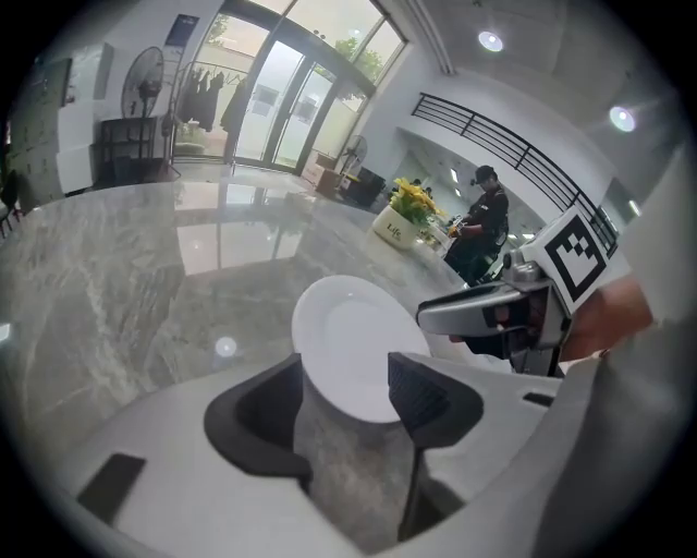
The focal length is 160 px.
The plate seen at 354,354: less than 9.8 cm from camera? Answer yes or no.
no
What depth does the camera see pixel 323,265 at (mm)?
About 235 mm.
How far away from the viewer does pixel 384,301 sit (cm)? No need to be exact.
Roughly 22 cm from the viewpoint.
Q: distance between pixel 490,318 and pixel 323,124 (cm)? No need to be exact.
About 431 cm.
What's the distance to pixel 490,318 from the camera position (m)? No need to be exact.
It's roughly 0.11 m from the lens.
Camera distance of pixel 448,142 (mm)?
Depth: 2917 mm.
